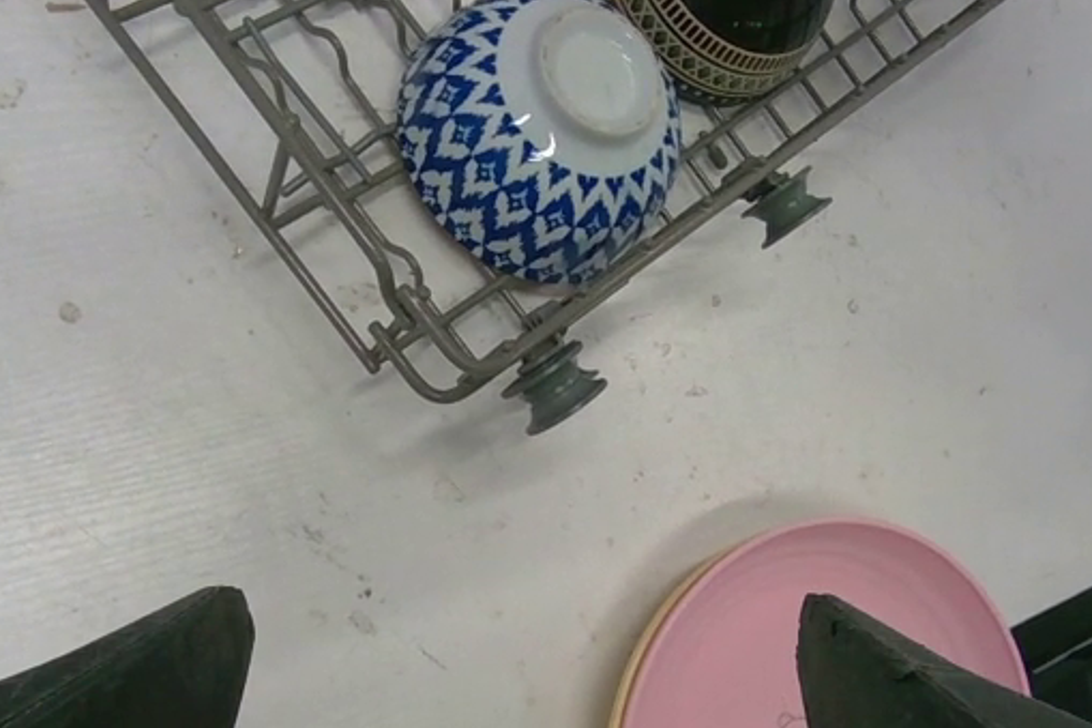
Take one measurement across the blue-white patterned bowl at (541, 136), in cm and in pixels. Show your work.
True span ≈ 10.0 cm
Edge pixels: (443, 227), (637, 32)
Apparent span = √((637 - 443)² + (227 - 32)²) = 275 px
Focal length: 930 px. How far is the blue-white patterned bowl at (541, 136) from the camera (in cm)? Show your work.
Depth = focal length · true span / apparent span = 930 · 10.0 / 275 = 33.8 cm
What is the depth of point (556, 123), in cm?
32.2
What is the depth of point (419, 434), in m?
0.353
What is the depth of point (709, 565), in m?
0.360
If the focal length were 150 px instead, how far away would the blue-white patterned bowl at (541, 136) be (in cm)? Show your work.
Depth = focal length · true span / apparent span = 150 · 10.0 / 275 = 5.5 cm
